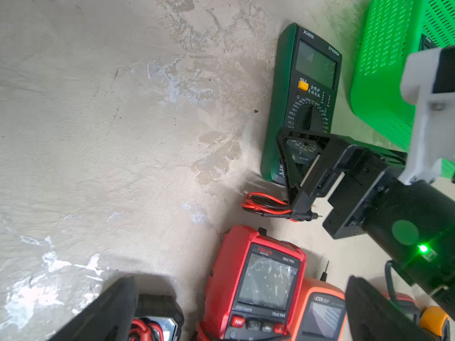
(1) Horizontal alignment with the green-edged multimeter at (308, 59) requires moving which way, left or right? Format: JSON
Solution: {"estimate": "right"}
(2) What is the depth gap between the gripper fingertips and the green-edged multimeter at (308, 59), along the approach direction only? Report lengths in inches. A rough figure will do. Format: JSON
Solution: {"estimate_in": 8}
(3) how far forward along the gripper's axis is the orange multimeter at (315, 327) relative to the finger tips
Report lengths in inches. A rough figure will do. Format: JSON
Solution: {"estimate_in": 3}
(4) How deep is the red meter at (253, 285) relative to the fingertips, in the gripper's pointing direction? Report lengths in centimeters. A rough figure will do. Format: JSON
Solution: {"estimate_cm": 6}
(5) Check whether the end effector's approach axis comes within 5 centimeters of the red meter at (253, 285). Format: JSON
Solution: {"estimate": false}
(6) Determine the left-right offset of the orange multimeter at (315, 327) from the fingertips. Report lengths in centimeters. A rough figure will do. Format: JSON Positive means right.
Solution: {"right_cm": 8}
